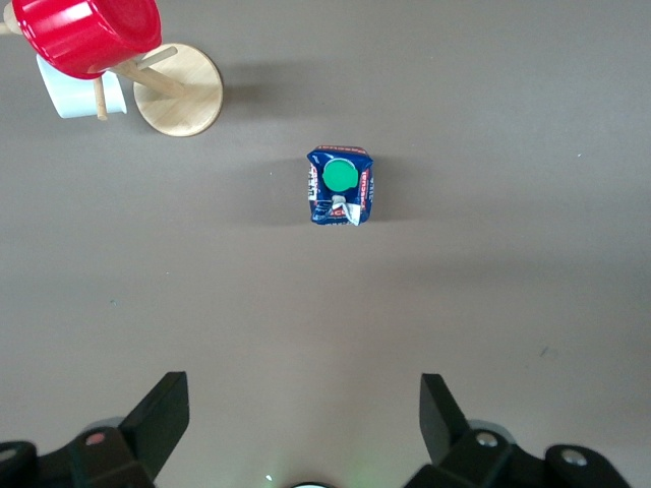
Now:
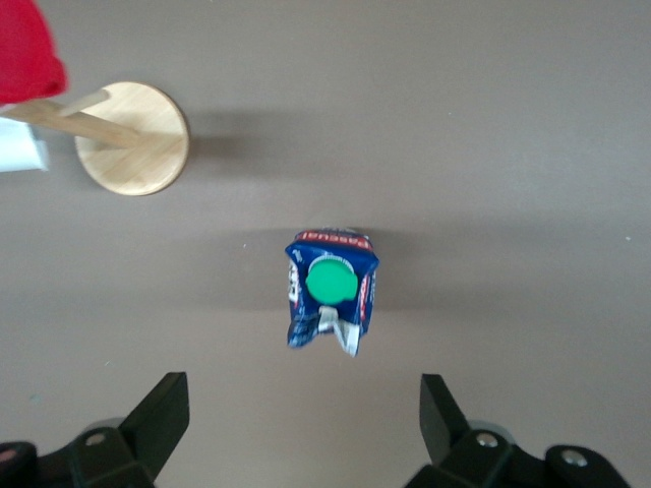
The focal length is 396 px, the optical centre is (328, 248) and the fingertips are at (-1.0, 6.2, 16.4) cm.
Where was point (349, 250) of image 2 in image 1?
[351, 154]
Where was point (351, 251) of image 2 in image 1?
[353, 155]
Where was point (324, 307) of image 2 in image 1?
[335, 196]
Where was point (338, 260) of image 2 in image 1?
[344, 161]
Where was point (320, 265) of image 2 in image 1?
[332, 165]
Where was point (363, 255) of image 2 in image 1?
[362, 157]
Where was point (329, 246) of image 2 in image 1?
[337, 152]
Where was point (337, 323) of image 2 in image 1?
[345, 204]
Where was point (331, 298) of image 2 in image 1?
[340, 188]
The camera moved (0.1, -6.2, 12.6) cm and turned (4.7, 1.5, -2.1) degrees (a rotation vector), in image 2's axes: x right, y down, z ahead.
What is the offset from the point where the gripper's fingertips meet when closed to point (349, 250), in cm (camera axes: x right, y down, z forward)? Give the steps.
Match in image 1: (351, 154)
Lens distortion: small
Corrected for the turn = (351, 154) rotated by (-4.7, -1.5, 2.1) degrees = (343, 189)
Parallax in y = 189 - 250 = -61 px
Pixels from centre = 189 - 248 = -59 px
Depth = (focal length × move down - pixels from centre × move ahead) / parallax = (396 × (-6.2) - (-59) × 12.6) / (-61) = (-2455.2 - (-743.4)) / (-61) = -1711.8 / (-61) = 28.1 cm
Right of the camera = (x - centre x) × depth / focal length = (349 - 328) × 28.1 / 396 = 1.5 cm
Down from the camera = (y - centre y) × depth / focal length = (250 - 248) × 28.1 / 396 = 0.1 cm
Offset = (right, down, depth) - fingertips = (1.5, 0.1, 28.1) - (-1.0, 6.2, 16.4) = (2.5, -6.1, 11.7) cm
Is that point where the fingertips would close? no
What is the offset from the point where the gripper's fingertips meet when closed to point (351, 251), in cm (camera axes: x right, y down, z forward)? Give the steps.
Match in image 1: (353, 155)
Lens distortion: small
Corrected for the turn = (353, 155) rotated by (-4.7, -1.5, 2.1) degrees = (345, 190)
Parallax in y = 190 - 251 = -61 px
Pixels from centre = 190 - 248 = -58 px
Depth = (focal length × move down - pixels from centre × move ahead) / parallax = (396 × (-6.2) - (-58) × 12.6) / (-61) = (-2455.2 - (-730.8)) / (-61) = -1724.4 / (-61) = 28.3 cm
Right of the camera = (x - centre x) × depth / focal length = (351 - 328) × 28.3 / 396 = 1.6 cm
Down from the camera = (y - centre y) × depth / focal length = (251 - 248) × 28.3 / 396 = 0.2 cm
Offset = (right, down, depth) - fingertips = (1.6, 0.2, 28.3) - (-1.0, 6.2, 16.4) = (2.6, -6.0, 11.9) cm
Is that point where the fingertips would close? no
